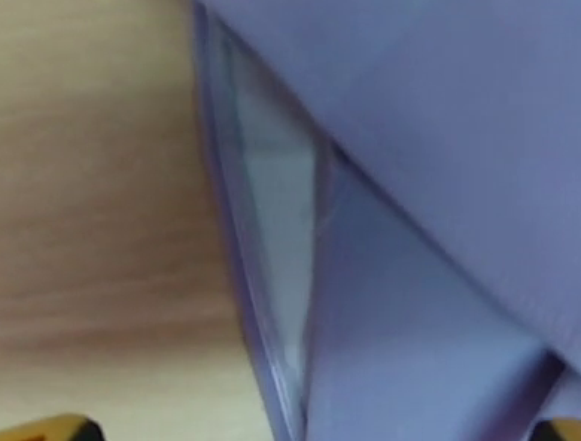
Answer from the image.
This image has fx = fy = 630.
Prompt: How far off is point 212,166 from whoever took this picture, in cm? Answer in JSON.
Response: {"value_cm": 18.6}

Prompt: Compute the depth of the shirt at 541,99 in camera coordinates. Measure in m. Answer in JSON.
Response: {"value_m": 0.178}

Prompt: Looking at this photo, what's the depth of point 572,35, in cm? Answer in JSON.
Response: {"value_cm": 17.7}

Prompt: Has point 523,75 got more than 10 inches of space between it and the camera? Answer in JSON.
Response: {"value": false}

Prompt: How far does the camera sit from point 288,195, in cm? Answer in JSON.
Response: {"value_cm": 18.7}

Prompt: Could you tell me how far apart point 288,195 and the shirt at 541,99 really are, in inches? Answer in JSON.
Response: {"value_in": 3.3}

